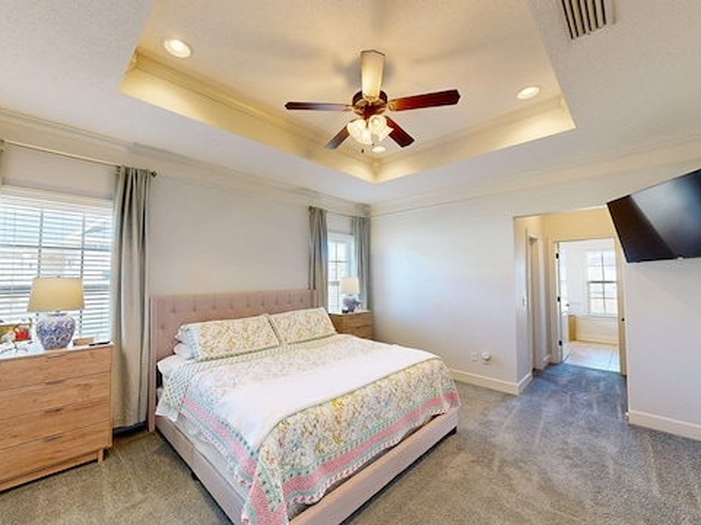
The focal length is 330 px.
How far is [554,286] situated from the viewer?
5.67 m

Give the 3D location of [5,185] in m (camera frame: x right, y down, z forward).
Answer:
(-2.70, -0.60, 2.47)

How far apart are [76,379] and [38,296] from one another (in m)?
0.67

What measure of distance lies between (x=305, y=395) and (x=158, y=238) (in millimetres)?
2311

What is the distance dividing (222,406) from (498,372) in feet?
11.3

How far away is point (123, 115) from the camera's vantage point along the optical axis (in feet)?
8.20

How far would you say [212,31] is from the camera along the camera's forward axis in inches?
79.5

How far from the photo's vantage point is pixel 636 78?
84.6 inches

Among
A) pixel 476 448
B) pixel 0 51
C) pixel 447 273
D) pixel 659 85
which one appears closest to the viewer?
pixel 0 51

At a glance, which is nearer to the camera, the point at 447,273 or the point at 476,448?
the point at 476,448

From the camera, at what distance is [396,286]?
5238 mm

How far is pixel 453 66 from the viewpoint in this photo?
2.42 meters

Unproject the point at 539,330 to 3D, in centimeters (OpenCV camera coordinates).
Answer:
(292, 105, 519)

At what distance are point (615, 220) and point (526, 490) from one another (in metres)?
2.56

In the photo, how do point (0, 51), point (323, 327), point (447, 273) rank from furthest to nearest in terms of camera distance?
point (447, 273) > point (323, 327) > point (0, 51)

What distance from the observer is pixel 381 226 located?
5.45 m

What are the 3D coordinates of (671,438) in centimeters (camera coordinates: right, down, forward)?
(284, 156, 301)

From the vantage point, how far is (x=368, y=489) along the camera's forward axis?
2068mm

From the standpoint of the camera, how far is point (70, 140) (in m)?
2.75

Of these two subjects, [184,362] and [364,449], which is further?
[184,362]

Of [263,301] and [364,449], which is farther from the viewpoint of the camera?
[263,301]

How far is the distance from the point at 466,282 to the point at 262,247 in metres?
2.74

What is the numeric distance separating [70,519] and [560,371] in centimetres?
581
